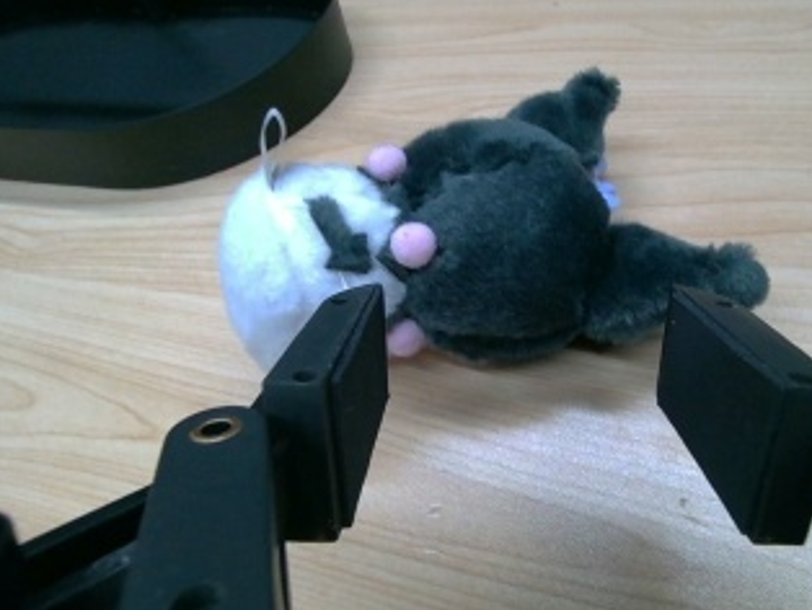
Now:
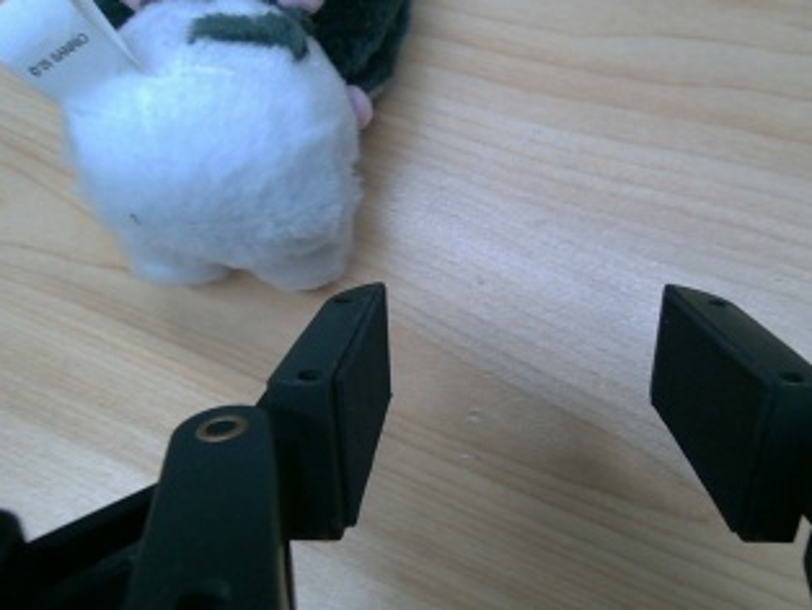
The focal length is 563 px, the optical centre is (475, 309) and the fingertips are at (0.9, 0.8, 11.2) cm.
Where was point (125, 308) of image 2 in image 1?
[129, 470]
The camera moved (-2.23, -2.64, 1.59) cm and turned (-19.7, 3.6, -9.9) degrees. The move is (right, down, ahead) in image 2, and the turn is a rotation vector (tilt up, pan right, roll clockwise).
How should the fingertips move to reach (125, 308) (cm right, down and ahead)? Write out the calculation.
Match in image 1: (129, 470)
Lens distortion: small
Without the rotation = (129, 470) rotated by (19.7, -3.6, 9.9) degrees = (79, 210)
Disparity in y = 210 - 308 = -98 px
Pixels from centre = 210 - 309 = -99 px
Depth = (focal length · move down - pixels from centre · move ahead) / disparity = (563 · (-2.64) - (-99) · 1.59) / (-98) = (-1486.32 - (-157.41)) / (-98) = -1328.91 / (-98) = 13.6 cm
Right of the camera = (x - centre x) · depth / focal length = (125 - 475) · 13.6 / 563 = -8.5 cm
Down from the camera = (y - centre y) · depth / focal length = (308 - 309) · 13.6 / 563 = 0.0 cm
From the fingertips = (right, down, depth) - fingertips = (-8.5, 0.0, 13.6) - (0.9, 0.8, 11.2) = (-9.4, -0.8, 2.4) cm
Between the fingers? no
